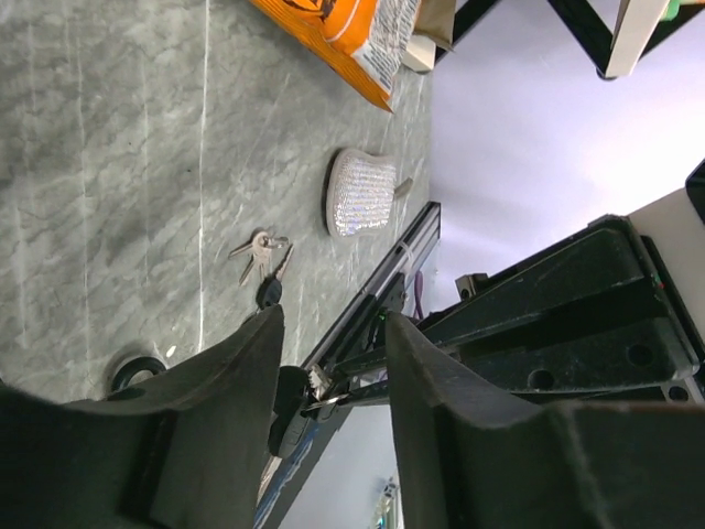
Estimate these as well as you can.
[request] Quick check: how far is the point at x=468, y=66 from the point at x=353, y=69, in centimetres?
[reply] Somewhere around 39.3 cm.
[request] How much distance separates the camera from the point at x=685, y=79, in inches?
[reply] I'd say 20.5 in.
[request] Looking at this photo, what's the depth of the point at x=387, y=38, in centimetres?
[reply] Roughly 30.6 cm.
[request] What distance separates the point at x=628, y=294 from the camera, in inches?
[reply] The point at x=628, y=294 sits about 5.9 in away.
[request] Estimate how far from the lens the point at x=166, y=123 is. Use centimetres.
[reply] Around 23.5 cm.
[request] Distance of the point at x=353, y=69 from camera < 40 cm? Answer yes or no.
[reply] yes
